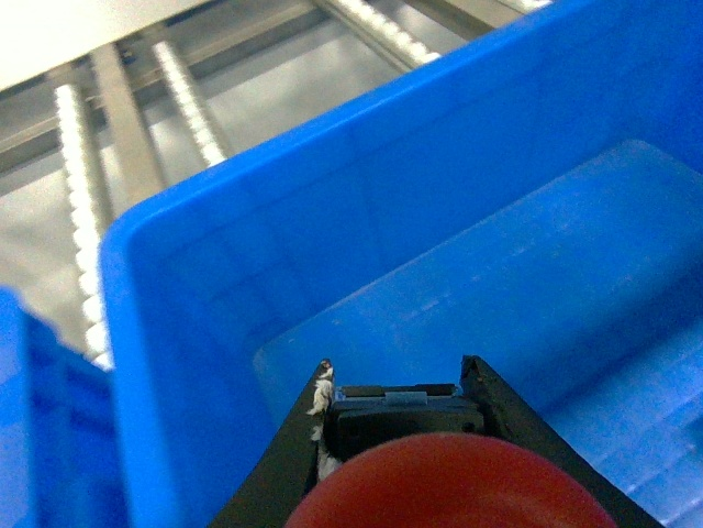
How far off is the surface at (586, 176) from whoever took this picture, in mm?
roughly 381 millimetres
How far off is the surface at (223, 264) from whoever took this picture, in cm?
roughly 25.6 centimetres
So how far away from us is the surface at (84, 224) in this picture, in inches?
roughly 18.9 inches
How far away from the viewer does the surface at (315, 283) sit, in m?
roughly 0.316 metres
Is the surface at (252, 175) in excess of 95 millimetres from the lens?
yes
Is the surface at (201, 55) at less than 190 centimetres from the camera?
yes
